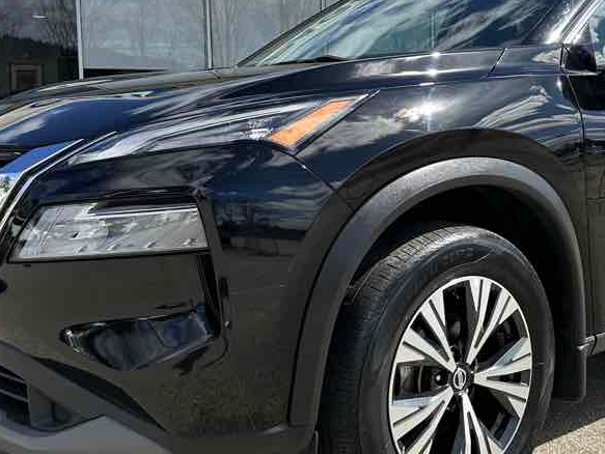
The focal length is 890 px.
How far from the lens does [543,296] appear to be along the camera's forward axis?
2581 millimetres

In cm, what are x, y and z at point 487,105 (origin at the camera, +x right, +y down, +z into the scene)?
(53, -35, 247)

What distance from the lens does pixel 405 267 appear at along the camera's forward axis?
7.49 feet

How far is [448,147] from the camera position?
239cm

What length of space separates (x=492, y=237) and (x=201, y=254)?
0.86 meters

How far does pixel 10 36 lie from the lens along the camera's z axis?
12.5 metres

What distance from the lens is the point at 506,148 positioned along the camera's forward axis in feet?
8.18

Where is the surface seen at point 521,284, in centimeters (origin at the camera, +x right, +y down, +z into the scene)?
(63, 17, 252)

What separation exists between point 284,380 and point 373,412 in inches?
9.9

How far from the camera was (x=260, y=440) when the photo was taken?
2.18m

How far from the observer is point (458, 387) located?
2.44 meters

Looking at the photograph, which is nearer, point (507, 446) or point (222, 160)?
point (222, 160)

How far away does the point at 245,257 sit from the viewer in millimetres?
2090

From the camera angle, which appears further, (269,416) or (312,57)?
(312,57)

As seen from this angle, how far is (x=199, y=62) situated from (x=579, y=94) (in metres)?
11.0

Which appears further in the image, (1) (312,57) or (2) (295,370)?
(1) (312,57)

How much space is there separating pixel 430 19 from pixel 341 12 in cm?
76

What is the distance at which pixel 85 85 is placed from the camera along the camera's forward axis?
9.49 ft

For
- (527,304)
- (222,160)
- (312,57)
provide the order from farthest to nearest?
1. (312,57)
2. (527,304)
3. (222,160)

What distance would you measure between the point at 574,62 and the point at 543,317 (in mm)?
812

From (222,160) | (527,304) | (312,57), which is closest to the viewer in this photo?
(222,160)

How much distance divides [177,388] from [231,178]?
1.64 ft

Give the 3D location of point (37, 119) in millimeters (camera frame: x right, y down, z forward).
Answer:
(-700, -289, 2437)
